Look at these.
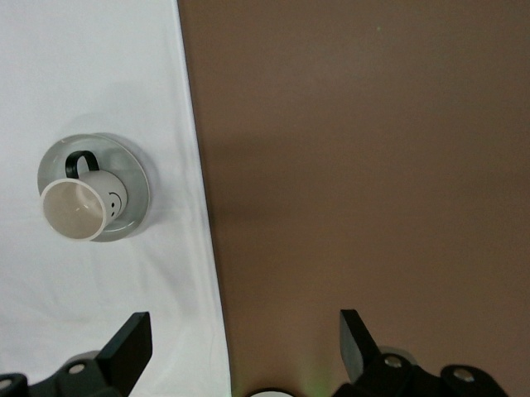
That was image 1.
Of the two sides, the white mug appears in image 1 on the left.
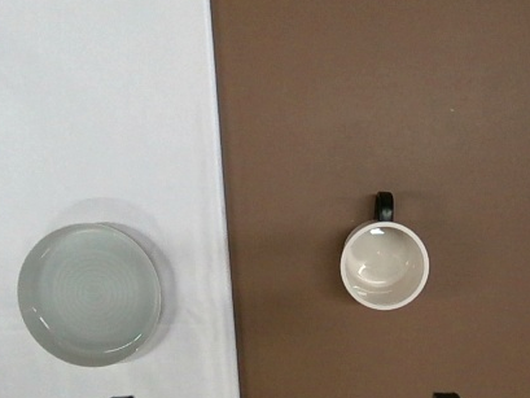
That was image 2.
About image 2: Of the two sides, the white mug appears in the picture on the right.
